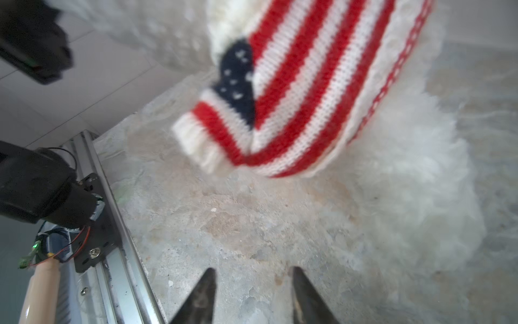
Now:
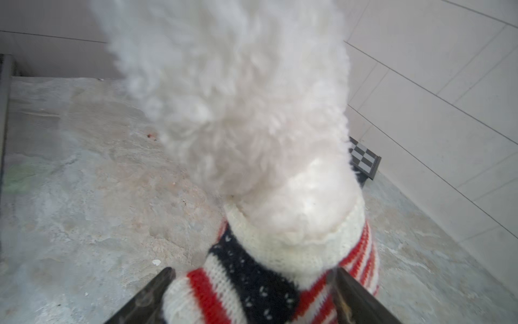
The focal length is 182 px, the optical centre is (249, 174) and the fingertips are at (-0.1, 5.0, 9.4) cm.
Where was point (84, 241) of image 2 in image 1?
[167, 214]
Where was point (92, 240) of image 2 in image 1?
[171, 211]
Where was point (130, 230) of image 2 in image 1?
[190, 197]
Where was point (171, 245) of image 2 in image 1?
[219, 196]
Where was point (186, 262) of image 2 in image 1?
[233, 202]
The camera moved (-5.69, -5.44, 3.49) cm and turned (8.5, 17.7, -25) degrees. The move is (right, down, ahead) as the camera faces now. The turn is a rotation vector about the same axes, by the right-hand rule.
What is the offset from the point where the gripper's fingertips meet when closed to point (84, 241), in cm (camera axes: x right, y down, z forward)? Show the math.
In image 1: (167, 214)
Lens distortion: small
Corrected for the turn = (167, 214) rotated by (-8.5, -17.7, 25) degrees = (62, 192)
Disparity in y = 192 - 241 = -49 px
Pixels from centre = 192 - 174 = 18 px
Depth = (focal length × move down - pixels from centre × move ahead) / disparity = (182 × (-5.44) - 18 × 3.49) / (-49) = (-990.08 - 62.82) / (-49) = -1052.9 / (-49) = 21.5 cm
Right of the camera ≈ -19.6 cm
Down from the camera ≈ 7.3 cm
Offset = (right, down, depth) - fingertips = (-19.6, 7.3, 21.5) - (-0.1, 5.0, 9.4) = (-19.5, 2.3, 12.1) cm
Is that point where the fingertips would close? no
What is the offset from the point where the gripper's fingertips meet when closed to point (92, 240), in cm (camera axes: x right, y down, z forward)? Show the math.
In image 1: (171, 211)
Lens distortion: small
Corrected for the turn = (171, 211) rotated by (-8.5, -17.7, 25) degrees = (71, 190)
Disparity in y = 190 - 240 = -50 px
Pixels from centre = 190 - 174 = 16 px
Depth = (focal length × move down - pixels from centre × move ahead) / disparity = (182 × (-5.44) - 16 × 3.49) / (-50) = (-990.08 - 55.84) / (-50) = -1045.92 / (-50) = 20.9 cm
Right of the camera ≈ -18.0 cm
Down from the camera ≈ 7.1 cm
Offset = (right, down, depth) - fingertips = (-18.0, 7.1, 20.9) - (-0.1, 5.0, 9.4) = (-17.9, 2.1, 11.5) cm
Is that point where the fingertips would close? no
